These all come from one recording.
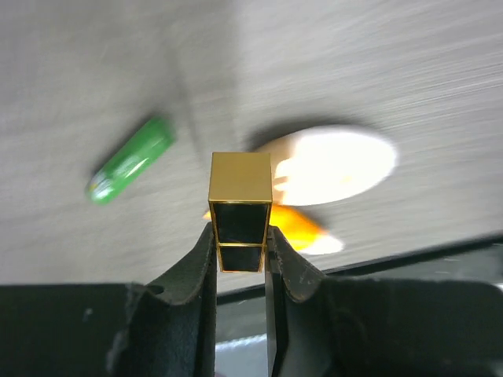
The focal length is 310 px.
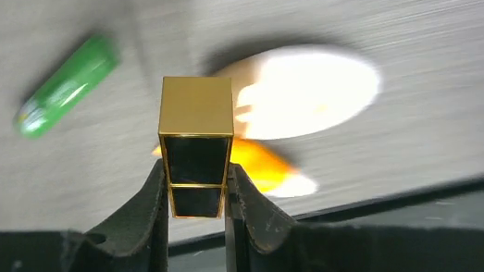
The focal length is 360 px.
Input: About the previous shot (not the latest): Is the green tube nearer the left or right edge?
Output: left
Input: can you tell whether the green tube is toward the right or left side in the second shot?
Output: left
